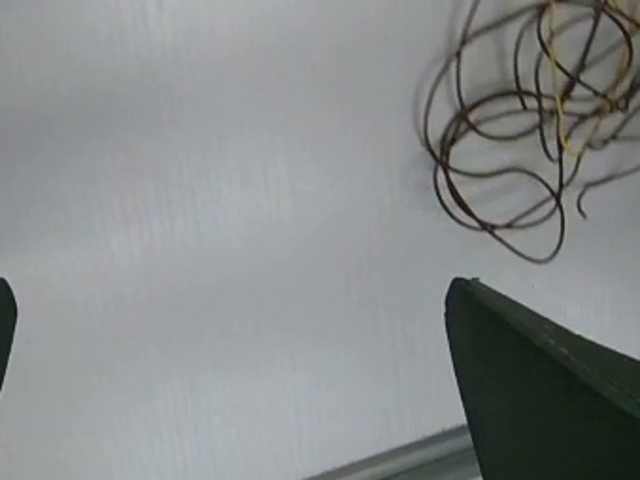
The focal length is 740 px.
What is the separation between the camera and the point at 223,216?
0.994 feet

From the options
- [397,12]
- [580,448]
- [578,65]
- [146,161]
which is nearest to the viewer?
[580,448]

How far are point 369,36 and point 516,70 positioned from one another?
7.7 centimetres

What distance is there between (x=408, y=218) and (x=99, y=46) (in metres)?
0.159

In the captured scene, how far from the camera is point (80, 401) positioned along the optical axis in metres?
0.307

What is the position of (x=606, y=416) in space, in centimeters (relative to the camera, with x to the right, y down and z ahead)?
(3.3, 2.0, 9.0)

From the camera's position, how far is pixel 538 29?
0.335m

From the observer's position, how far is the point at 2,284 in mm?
140

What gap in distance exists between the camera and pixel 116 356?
0.306 m

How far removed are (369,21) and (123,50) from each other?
0.100 m

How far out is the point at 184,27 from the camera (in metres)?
0.268

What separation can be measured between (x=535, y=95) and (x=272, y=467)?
215 mm

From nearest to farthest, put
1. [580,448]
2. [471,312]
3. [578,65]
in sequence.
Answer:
[580,448], [471,312], [578,65]

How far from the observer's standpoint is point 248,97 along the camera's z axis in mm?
289

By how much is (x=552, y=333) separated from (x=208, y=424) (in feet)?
0.825

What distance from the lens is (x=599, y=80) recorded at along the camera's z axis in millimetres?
360

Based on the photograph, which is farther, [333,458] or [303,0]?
[333,458]

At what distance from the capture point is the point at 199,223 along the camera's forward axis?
30.0cm

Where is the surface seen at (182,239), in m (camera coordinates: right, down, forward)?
(-0.057, 0.000, 0.299)

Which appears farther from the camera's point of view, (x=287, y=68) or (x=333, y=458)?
(x=333, y=458)

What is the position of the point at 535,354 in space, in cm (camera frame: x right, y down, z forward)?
(3.0, 1.6, 11.0)

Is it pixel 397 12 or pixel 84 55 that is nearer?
pixel 84 55

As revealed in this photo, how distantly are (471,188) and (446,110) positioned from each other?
42 mm
